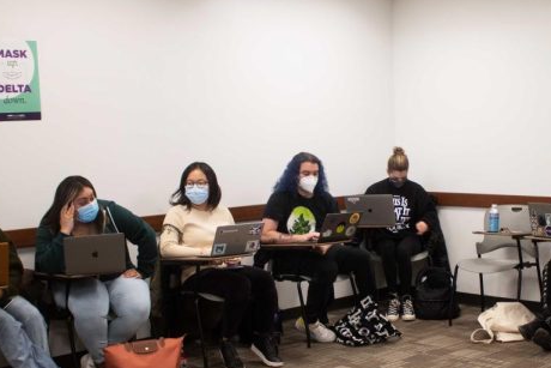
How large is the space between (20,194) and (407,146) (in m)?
3.72

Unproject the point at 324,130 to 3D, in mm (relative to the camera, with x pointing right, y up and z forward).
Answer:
(427, 470, 7825)

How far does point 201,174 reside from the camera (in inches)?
245

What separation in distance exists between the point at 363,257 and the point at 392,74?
7.48 feet

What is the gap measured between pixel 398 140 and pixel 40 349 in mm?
4272

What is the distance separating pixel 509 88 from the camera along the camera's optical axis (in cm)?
756

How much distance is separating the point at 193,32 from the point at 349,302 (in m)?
2.74

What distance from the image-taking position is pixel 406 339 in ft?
21.8

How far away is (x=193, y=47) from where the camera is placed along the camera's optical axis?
697cm

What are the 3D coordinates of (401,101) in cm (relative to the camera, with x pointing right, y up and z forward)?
(119, 78, 840)

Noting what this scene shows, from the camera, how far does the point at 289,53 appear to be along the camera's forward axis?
24.8 ft

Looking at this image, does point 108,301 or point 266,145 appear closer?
point 108,301

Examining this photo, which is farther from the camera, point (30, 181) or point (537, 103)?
point (537, 103)

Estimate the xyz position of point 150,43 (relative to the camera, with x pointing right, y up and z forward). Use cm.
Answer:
(-90, 102, 673)

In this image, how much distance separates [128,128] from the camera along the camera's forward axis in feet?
21.6

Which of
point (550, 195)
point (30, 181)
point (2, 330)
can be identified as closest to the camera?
point (2, 330)

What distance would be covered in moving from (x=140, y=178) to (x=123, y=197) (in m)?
0.19

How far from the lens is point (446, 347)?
20.9ft

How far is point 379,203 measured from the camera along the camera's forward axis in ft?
22.5

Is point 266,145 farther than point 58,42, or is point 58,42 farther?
point 266,145

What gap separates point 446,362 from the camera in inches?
234

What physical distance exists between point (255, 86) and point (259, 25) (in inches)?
19.4

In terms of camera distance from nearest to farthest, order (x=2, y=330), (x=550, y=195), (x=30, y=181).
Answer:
(x=2, y=330) < (x=30, y=181) < (x=550, y=195)
